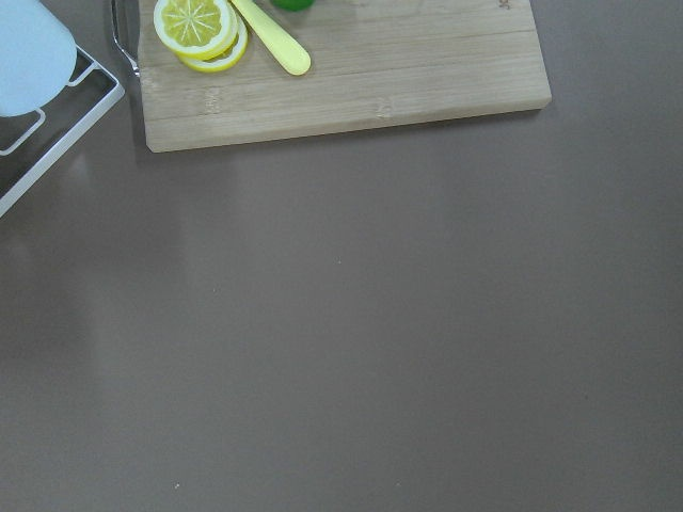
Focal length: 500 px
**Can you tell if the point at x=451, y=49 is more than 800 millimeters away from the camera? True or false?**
False.

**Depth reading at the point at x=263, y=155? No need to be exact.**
Approximately 393 millimeters.

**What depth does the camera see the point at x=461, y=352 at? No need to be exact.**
I'd say 384 millimeters.

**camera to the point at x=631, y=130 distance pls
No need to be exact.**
427 millimeters from the camera.

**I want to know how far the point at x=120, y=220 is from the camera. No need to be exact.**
It's about 375 millimeters away.

